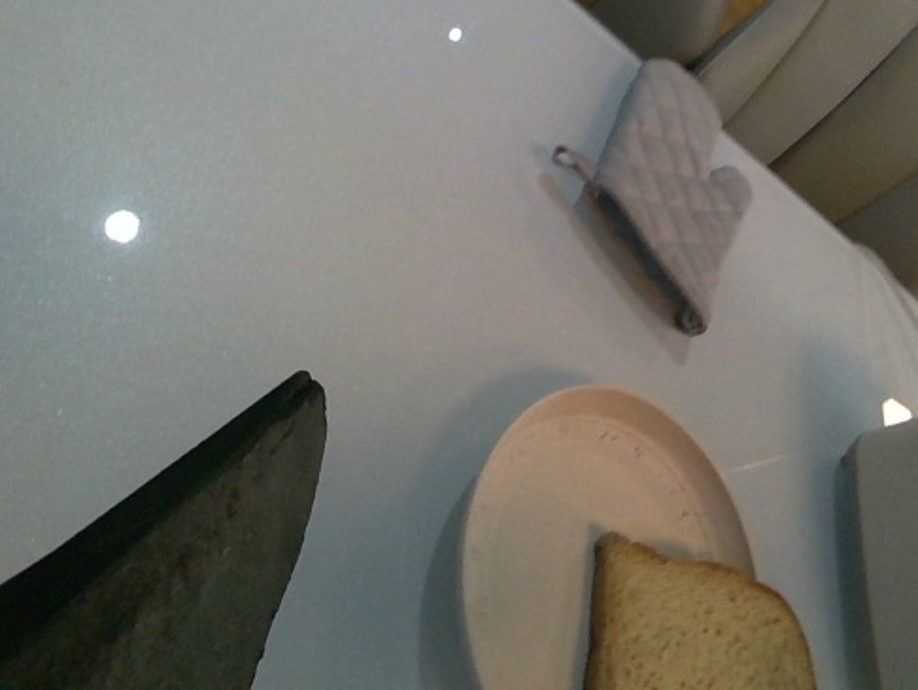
Q1. To line the hand up with the bread near <694, 622>, how far left or right, and how far up or down in mm? Reply in plain English.
A1. It needs 65 millimeters to the right and 311 millimeters down.

Q2. Would you say the plate near <561, 501> is less than 200 millimeters from the gripper's fingertips?
A2. no

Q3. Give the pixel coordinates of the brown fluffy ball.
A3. I can't see the brown fluffy ball here.

